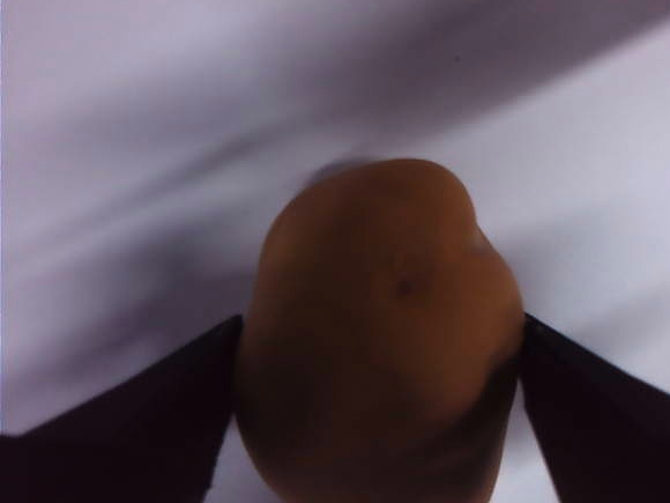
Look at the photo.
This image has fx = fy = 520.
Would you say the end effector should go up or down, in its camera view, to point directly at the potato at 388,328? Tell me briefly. It's up.
